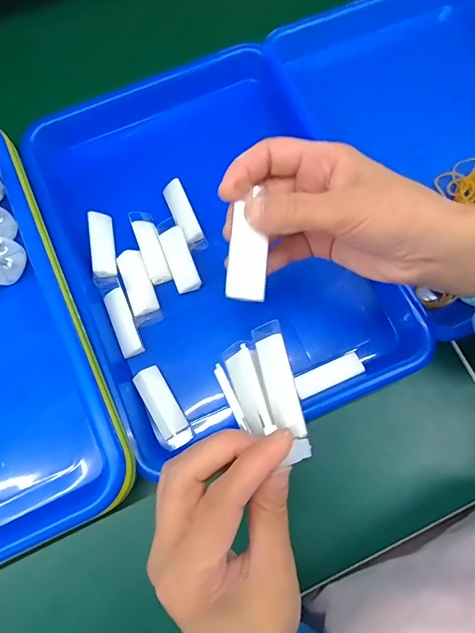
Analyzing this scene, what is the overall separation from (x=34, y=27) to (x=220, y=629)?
0.867 meters

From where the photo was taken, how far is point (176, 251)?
1.156 ft

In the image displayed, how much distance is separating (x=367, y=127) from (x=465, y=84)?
111 mm

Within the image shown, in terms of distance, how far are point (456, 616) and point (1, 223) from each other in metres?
0.395

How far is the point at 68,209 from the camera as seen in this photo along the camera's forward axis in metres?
0.360

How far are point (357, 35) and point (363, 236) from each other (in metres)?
0.389

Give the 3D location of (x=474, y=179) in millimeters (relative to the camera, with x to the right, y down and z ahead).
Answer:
(213, -123, 373)

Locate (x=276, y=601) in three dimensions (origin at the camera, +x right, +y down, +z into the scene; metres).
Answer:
(0.018, 0.131, 0.191)

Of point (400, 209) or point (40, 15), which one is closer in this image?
point (400, 209)

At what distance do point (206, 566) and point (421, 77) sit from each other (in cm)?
53.2

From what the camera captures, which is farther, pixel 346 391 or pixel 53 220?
pixel 53 220

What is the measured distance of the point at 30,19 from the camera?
2.230ft

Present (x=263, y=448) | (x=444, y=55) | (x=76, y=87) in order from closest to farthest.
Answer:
(x=263, y=448), (x=444, y=55), (x=76, y=87)

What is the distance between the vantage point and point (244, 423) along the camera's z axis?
224mm

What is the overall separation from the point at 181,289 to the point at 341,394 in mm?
153

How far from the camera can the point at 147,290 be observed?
1.141 feet

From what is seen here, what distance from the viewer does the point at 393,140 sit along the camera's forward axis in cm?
51.4

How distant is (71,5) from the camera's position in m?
0.691

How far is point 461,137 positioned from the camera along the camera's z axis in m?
0.474

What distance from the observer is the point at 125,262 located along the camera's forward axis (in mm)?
351

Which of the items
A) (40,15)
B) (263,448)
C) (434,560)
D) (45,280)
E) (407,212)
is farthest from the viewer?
(40,15)

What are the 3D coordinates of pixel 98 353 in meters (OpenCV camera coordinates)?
(-0.105, 0.028, 0.314)
